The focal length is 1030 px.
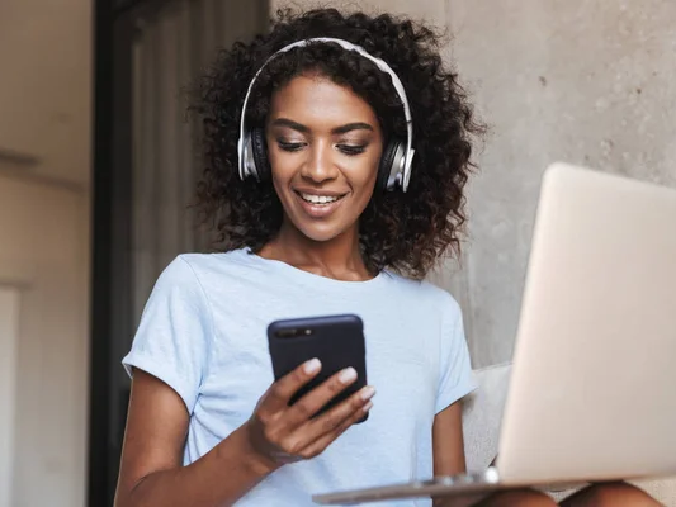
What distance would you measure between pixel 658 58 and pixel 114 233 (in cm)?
208

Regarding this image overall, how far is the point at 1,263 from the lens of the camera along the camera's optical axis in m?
4.02

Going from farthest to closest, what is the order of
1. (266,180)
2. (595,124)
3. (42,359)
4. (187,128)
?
(42,359), (187,128), (595,124), (266,180)

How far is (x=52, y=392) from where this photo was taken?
403cm

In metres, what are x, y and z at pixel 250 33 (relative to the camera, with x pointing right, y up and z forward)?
(-0.26, 0.65, 3.05)

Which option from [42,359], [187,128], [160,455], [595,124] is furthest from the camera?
[42,359]

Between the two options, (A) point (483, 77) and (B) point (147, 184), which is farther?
(B) point (147, 184)

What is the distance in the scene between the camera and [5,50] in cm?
406

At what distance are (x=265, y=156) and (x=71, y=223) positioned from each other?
9.39 ft

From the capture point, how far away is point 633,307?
94 centimetres

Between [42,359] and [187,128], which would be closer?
[187,128]

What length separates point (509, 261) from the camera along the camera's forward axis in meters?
1.95

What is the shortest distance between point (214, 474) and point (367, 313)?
0.39 metres

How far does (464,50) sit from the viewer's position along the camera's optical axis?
2.09 m

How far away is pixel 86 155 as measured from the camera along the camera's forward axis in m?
4.17

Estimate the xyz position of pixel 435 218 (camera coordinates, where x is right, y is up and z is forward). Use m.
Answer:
(0.16, 0.06, 1.66)

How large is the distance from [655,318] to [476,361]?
1.05 m

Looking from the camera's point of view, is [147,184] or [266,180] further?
[147,184]

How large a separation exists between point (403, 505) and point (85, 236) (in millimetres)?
3029

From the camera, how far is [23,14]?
4.03m

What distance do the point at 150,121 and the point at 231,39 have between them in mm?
431

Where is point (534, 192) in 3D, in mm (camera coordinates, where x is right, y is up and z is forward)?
(368, 115, 1932)

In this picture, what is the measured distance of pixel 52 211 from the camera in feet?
13.5
